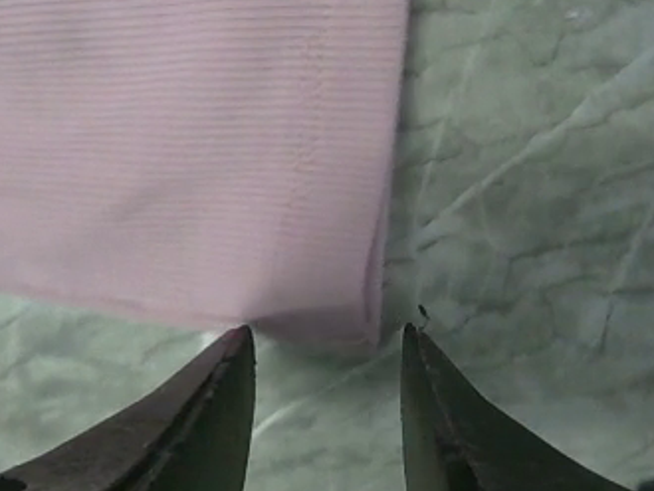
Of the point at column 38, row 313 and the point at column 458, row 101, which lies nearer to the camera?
the point at column 458, row 101
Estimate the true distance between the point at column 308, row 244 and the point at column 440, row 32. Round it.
approx. 5 centimeters
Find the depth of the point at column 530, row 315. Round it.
approx. 15 centimeters
